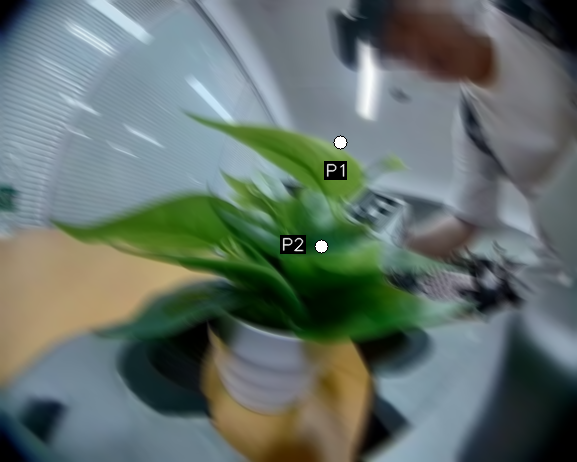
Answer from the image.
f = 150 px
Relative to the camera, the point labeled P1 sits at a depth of 302 cm.
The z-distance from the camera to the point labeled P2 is 11 cm.
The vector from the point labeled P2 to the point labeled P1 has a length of 372 cm.
